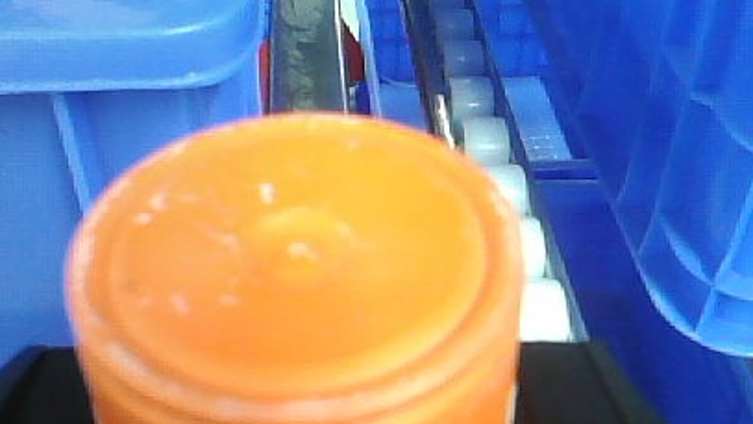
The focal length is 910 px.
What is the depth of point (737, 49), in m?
0.279
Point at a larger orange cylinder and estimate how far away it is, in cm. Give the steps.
Pixel: (295, 260)
Edges: (82, 369), (517, 369)
Size in the image = 517 - 82 = 435 px
Physical size ≈ 4.0 cm
Depth = focal length * physical size / size in the image = 910 * 4.0 / 435 = 8.4 cm
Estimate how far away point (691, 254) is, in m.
0.314
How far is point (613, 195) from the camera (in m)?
0.378
